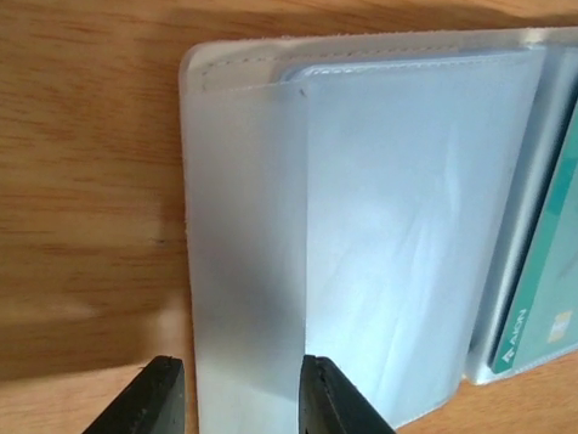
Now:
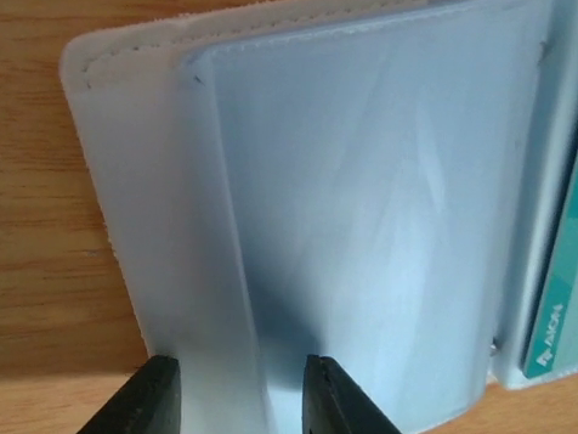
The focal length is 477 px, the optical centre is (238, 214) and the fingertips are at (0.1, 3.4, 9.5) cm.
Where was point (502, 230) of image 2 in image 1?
[490, 243]
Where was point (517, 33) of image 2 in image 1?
[521, 84]
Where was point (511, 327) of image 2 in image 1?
[484, 330]
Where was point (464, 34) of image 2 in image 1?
[486, 80]
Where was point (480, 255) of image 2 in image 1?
[472, 263]
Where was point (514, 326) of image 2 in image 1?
[487, 329]
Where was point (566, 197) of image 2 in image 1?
[539, 218]
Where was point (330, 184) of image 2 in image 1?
[376, 192]
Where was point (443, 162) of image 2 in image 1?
[461, 182]
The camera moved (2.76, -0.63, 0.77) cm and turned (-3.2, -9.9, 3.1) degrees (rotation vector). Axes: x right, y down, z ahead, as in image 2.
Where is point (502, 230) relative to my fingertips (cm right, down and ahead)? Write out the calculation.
In image 1: (490, 243)
Lens distortion: small
With the camera's turn undone = (490, 243) rotated by (3.2, 9.9, -3.1) degrees = (608, 200)
Parallax in x = 608 - 502 = 106 px
Pixels from centre = 608 - 238 = 370 px
Depth = (focal length * move right - pixels from centre * move ahead) / parallax = (477 * 2.76 - 370 * 0.77) / 106 = (1316.52 - 284.9) / 106 = 1031.62 / 106 = 9.7 cm
Right of the camera = (x - centre x) * depth / focal length = (502 - 238) * 9.7 / 477 = 5.4 cm
Down from the camera = (y - centre y) * depth / focal length = (230 - 214) * 9.7 / 477 = 0.3 cm
Offset = (right, down, depth) - fingertips = (5.4, 0.3, 9.7) - (0.1, 3.4, 9.5) = (5.3, -3.1, 0.2) cm
Between the fingers? no
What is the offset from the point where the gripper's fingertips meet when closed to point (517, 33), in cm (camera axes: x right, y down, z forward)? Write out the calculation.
In image 1: (521, 84)
Lens distortion: small
With the camera's turn undone = (521, 84) rotated by (3.2, 9.9, -3.1) degrees = (644, 15)
Parallax in x = 644 - 517 = 127 px
Pixels from centre = 644 - 238 = 406 px
Depth = (focal length * move right - pixels from centre * move ahead) / parallax = (477 * 2.76 - 406 * 0.77) / 127 = (1316.52 - 312.62) / 127 = 1003.9 / 127 = 7.9 cm
Right of the camera = (x - centre x) * depth / focal length = (517 - 238) * 7.9 / 477 = 4.6 cm
Down from the camera = (y - centre y) * depth / focal length = (33 - 214) * 7.9 / 477 = -3.0 cm
Offset = (right, down, depth) - fingertips = (4.6, -3.0, 7.9) - (0.1, 3.4, 9.5) = (4.5, -6.4, -1.6) cm
Between the fingers? no
